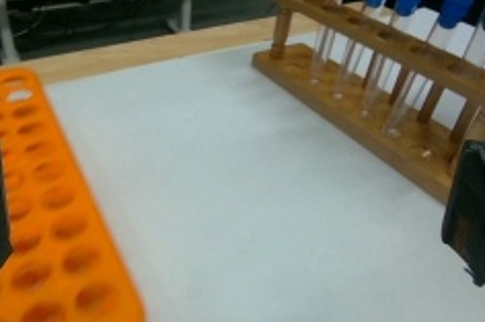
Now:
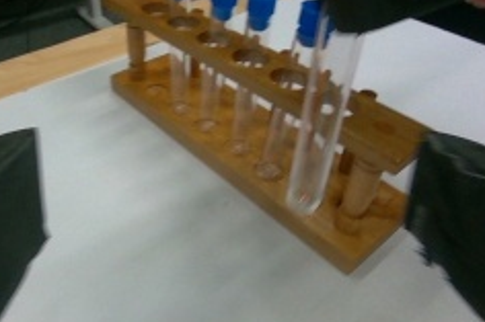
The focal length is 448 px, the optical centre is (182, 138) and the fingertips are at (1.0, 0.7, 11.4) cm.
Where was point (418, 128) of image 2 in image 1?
out of view
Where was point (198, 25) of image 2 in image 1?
[346, 13]
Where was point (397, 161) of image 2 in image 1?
out of view
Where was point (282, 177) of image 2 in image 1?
[402, 138]
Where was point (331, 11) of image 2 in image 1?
out of view
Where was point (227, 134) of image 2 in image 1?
[355, 104]
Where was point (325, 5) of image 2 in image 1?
out of view
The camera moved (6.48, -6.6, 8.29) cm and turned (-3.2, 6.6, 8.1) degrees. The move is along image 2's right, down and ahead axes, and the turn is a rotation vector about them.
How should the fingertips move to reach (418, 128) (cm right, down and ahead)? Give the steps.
Match in image 1: out of view, so can't triangulate
Estimated depth ≈ 21.0 cm
Right of the camera = (x - centre x) × depth / focal length = (418 - 182) × 21.0 / 448 = 11.1 cm
Down from the camera = (y - centre y) × depth / focal length = (128 - 138) × 21.0 / 448 = -0.5 cm
Offset = (right, down, depth) - fingertips = (11.1, -0.5, 21.0) - (1.0, 0.7, 11.4) = (10.1, -1.2, 9.6) cm
Is that point where the fingertips would close? no
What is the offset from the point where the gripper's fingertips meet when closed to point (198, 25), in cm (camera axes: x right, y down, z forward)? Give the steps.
Match in image 1: (346, 13)
Lens distortion: small
Without the rotation = (346, 13) rotated by (3.2, -6.6, -8.1) degrees = (272, -28)
Shift in x = 272 - 198 = 74 px
Pixels from centre = 272 - 182 = 90 px
Depth = (focal length × move right - pixels from centre × move ahead) / shift = (448 × 6.48 - 90 × 8.29) / 74 = (2903.04 - 746.1) / 74 = 2156.94 / 74 = 29.1 cm
Right of the camera = (x - centre x) × depth / focal length = (198 - 182) × 29.1 / 448 = 1.0 cm
Down from the camera = (y - centre y) × depth / focal length = (25 - 138) × 29.1 / 448 = -7.3 cm
Offset = (right, down, depth) - fingertips = (1.0, -7.3, 29.1) - (1.0, 0.7, 11.4) = (0.0, -8.0, 17.7) cm
Is that point where the fingertips would close? no
